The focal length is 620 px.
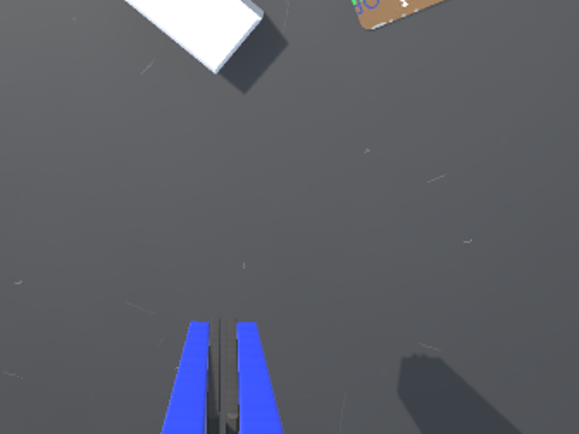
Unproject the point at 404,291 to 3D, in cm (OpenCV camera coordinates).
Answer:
(4.2, 2.7, 24.3)

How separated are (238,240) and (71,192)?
6.5cm

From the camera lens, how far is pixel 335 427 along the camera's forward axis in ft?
0.898

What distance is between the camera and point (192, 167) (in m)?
0.220

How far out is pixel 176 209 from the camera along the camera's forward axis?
0.228 metres

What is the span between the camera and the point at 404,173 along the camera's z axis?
22.1 centimetres

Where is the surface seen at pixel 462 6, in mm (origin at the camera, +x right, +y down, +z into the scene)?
(54, -67, 195)

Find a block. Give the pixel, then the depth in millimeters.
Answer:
(188, 0), 176 millimeters

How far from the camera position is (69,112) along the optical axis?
210 mm

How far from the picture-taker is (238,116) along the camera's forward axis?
21.1 centimetres

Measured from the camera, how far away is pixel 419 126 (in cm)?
21.4

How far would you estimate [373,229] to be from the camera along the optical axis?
0.759 ft
